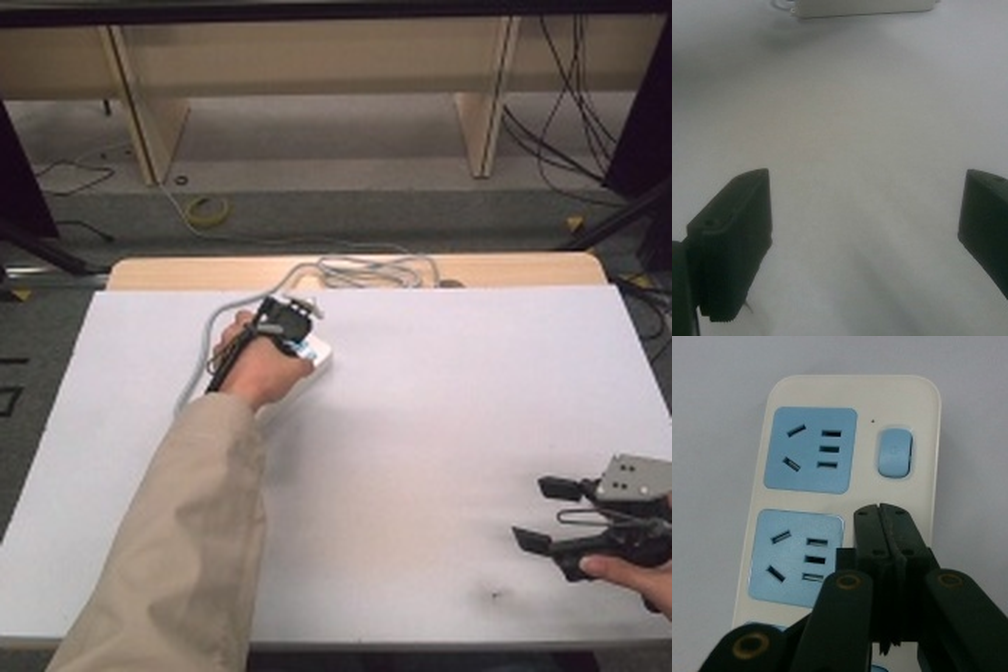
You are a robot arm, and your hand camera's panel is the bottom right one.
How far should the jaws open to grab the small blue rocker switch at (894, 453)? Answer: 0.4 in
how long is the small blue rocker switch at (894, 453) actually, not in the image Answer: 0.7 in
